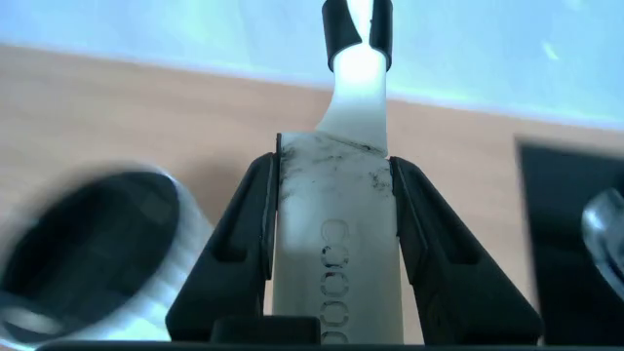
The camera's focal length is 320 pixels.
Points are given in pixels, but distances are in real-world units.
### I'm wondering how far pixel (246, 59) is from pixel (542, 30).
around 508 millimetres

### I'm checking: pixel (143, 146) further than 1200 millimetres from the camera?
no

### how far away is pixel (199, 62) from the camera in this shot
around 702 millimetres

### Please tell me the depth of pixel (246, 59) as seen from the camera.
around 654 millimetres

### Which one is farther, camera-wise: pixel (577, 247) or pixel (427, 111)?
pixel (427, 111)

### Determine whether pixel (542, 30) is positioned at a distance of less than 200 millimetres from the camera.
no

